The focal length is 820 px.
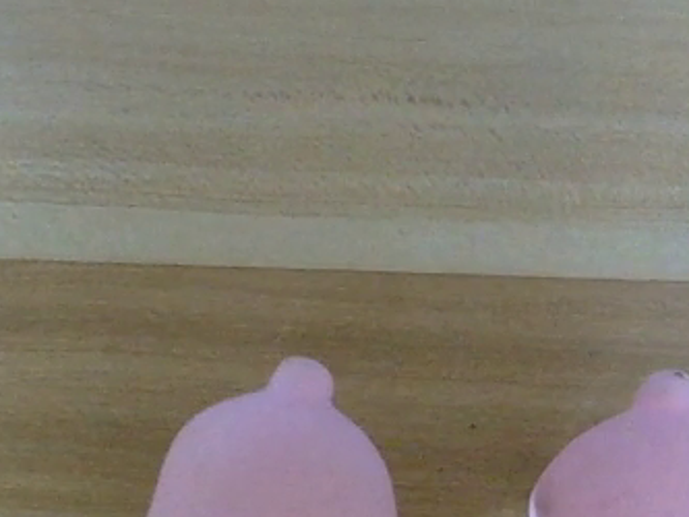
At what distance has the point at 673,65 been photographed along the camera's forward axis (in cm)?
16.0

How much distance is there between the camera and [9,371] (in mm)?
110

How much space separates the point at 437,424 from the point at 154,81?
2.91 inches

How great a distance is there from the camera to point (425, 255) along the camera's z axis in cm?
13.1

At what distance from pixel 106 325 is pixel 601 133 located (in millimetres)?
92

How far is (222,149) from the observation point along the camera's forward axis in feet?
0.440

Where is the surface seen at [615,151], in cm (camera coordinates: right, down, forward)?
(4.7, -1.8, 14.8)

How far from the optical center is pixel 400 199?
136 mm

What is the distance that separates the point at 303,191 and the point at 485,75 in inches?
1.69

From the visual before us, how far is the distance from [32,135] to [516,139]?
0.269ft

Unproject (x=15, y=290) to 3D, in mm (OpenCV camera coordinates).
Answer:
(-49, 5, 116)

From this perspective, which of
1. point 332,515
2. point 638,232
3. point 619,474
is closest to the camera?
point 332,515

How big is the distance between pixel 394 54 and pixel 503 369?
0.061 meters

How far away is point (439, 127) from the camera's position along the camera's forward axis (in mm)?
144

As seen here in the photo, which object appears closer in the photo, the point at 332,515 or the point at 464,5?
the point at 332,515

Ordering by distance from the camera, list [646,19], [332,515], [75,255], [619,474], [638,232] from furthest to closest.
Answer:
[646,19] → [638,232] → [75,255] → [619,474] → [332,515]

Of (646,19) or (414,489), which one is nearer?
(414,489)

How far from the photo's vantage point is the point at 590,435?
0.107 metres

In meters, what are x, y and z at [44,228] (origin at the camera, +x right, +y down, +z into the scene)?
(-0.046, -0.005, 0.122)

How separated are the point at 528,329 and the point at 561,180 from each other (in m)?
0.029

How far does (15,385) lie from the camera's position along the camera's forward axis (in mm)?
109

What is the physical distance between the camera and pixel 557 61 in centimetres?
15.6
